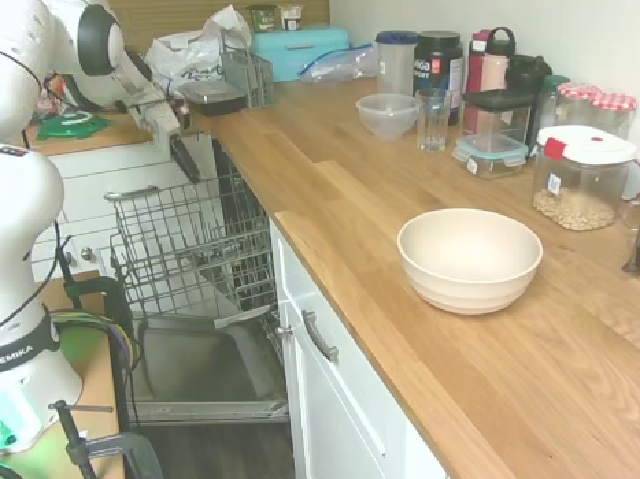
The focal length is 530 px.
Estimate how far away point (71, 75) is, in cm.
101.9
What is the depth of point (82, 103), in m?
1.127
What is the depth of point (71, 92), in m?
1.078
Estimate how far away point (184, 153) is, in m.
1.231
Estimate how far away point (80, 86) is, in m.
1.073
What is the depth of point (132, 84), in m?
1.166
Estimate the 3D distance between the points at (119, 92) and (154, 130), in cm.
12.9
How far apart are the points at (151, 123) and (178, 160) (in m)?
0.105
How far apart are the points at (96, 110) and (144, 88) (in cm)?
12.0
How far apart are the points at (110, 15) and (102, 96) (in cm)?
25.5
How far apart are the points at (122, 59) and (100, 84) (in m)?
0.071
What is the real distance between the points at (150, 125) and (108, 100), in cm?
10.4
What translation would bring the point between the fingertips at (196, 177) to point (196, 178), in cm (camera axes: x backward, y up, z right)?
-2.2, -0.1, -0.7
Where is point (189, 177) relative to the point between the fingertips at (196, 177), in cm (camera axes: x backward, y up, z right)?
-1.8, 0.2, -2.3
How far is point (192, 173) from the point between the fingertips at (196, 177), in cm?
3.1
